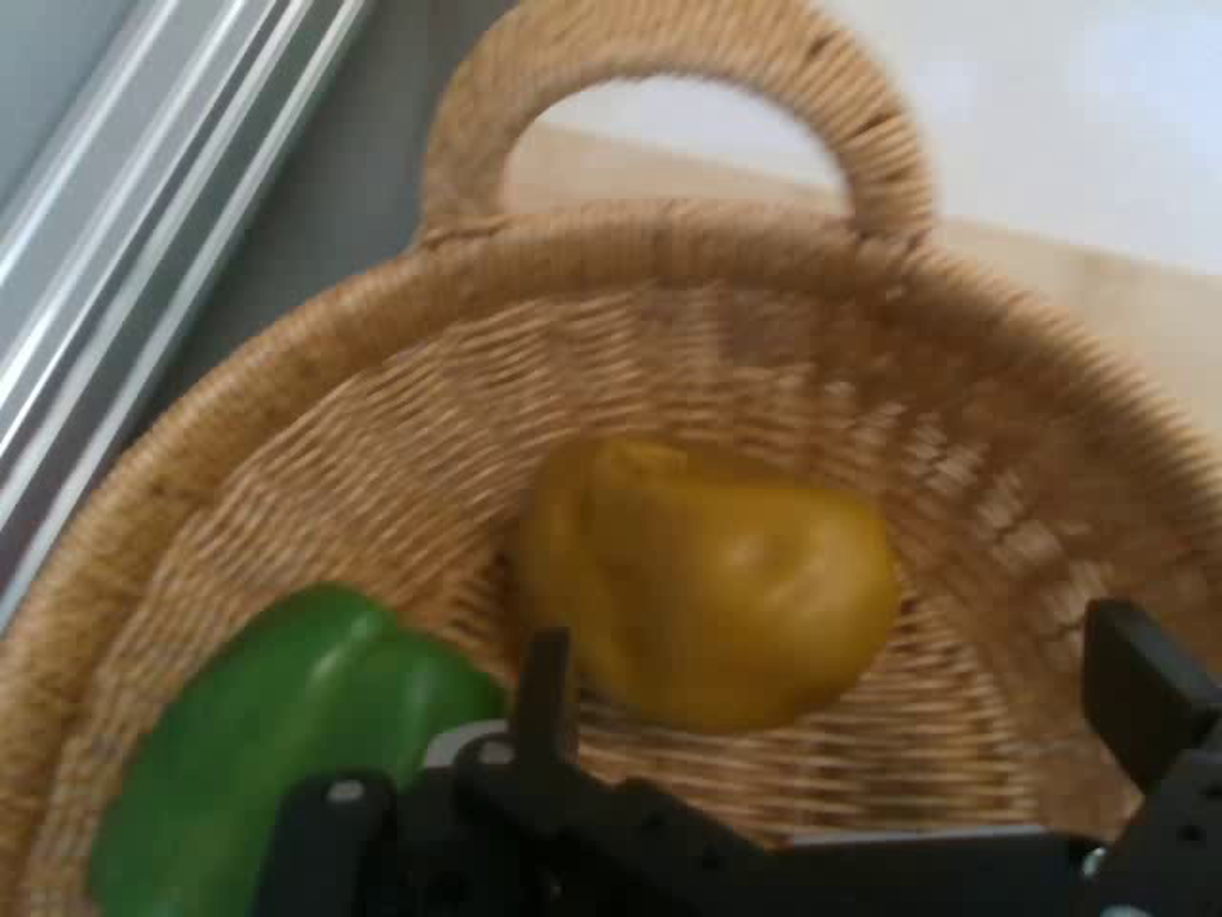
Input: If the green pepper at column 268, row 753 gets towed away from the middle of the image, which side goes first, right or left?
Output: left
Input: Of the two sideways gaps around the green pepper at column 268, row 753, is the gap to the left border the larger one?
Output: no
